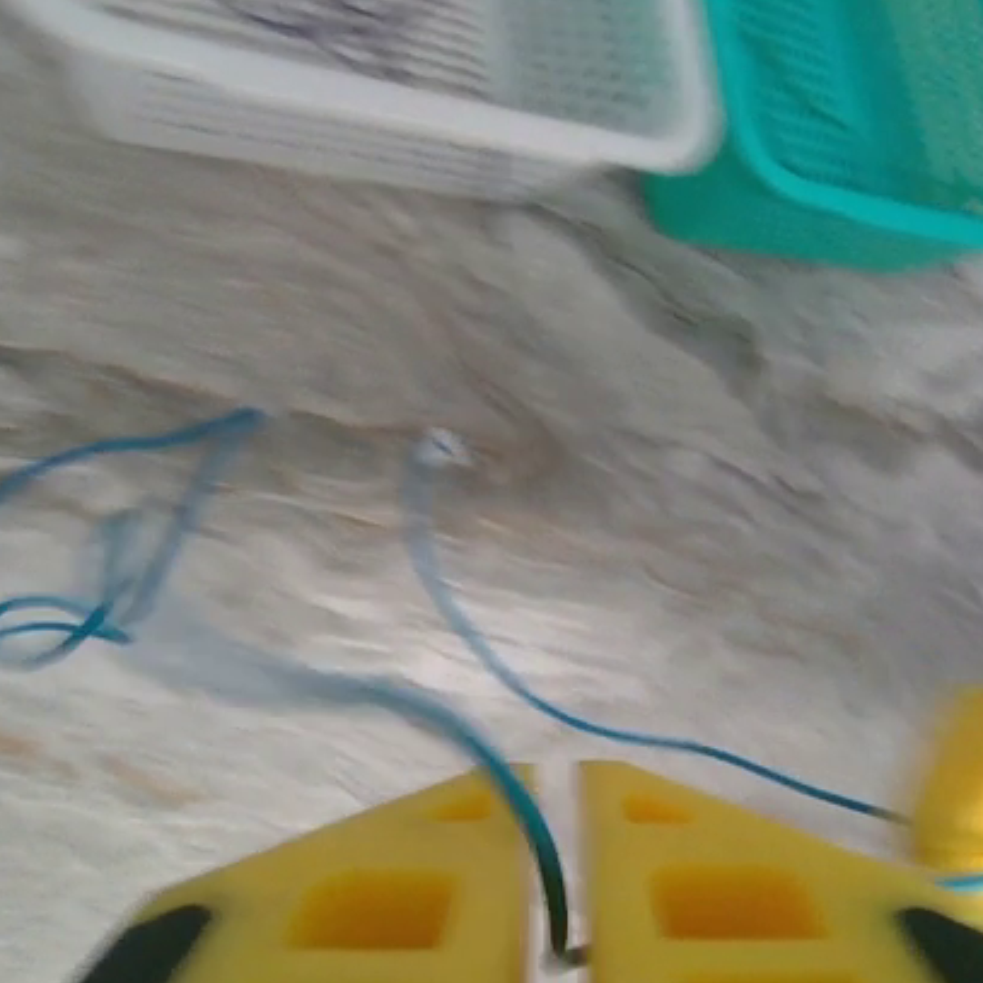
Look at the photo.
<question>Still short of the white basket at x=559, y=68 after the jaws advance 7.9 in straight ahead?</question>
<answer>yes</answer>
